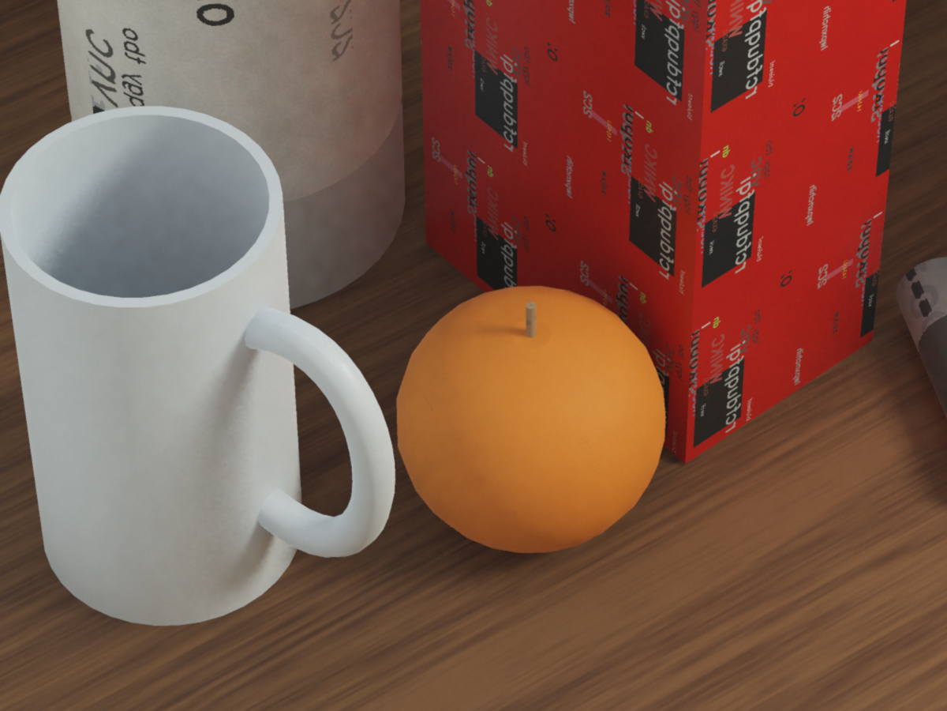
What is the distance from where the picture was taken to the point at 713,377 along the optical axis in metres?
0.968

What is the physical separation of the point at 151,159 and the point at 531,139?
0.333 ft

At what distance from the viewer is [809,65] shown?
0.912m

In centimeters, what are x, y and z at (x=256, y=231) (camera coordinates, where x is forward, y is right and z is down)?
(91.9, -5.2, -2.9)

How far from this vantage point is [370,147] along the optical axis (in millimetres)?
1002

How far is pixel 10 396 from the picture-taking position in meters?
1.003

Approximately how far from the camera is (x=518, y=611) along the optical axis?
3.126ft

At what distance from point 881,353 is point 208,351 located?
0.210 meters

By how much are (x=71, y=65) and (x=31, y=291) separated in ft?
0.420

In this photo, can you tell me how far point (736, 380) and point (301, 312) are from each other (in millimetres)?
123

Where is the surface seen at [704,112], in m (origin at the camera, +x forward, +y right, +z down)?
(0.894, 0.054, -0.056)

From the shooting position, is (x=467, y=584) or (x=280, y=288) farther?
(x=467, y=584)

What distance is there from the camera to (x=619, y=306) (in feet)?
3.183

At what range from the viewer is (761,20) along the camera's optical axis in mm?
887

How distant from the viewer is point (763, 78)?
0.902 m

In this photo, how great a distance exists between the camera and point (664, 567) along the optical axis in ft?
3.156

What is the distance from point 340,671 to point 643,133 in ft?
0.494

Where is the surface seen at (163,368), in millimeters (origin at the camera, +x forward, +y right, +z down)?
(882, -71, 3)

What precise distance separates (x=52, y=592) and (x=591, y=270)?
6.19 inches
